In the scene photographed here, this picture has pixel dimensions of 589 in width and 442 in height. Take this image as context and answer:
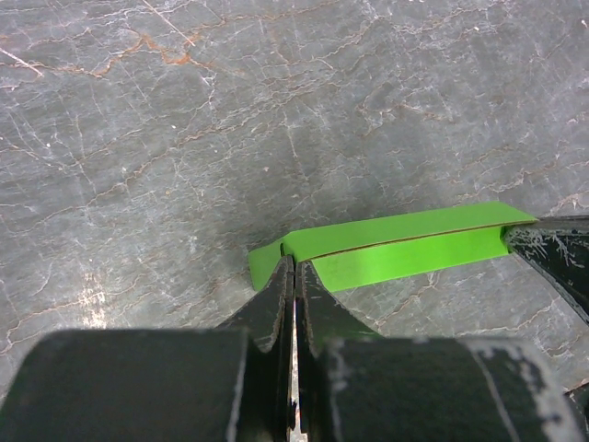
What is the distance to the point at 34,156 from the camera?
7.81 inches

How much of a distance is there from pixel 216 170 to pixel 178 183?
25mm

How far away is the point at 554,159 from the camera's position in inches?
12.64

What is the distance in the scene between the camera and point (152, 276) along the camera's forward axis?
0.21m

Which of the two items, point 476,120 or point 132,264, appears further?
point 476,120

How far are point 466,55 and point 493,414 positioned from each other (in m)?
0.34

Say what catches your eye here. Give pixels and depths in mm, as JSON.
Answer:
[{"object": "paper box", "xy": [405, 247], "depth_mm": 175}]

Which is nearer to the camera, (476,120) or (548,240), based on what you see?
(548,240)

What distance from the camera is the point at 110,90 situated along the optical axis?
0.703ft

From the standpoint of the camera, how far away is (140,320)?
8.09 inches

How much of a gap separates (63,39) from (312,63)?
155 mm

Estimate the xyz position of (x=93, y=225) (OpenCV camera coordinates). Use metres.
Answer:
(-0.118, 0.002, 0.204)

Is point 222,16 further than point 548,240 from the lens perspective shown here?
Yes

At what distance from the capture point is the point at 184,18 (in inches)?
9.16

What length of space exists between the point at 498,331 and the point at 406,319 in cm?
8.5

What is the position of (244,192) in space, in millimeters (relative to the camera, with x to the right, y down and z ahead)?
(-36, -19, 232)

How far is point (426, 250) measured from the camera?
0.18 metres

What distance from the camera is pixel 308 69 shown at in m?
0.26
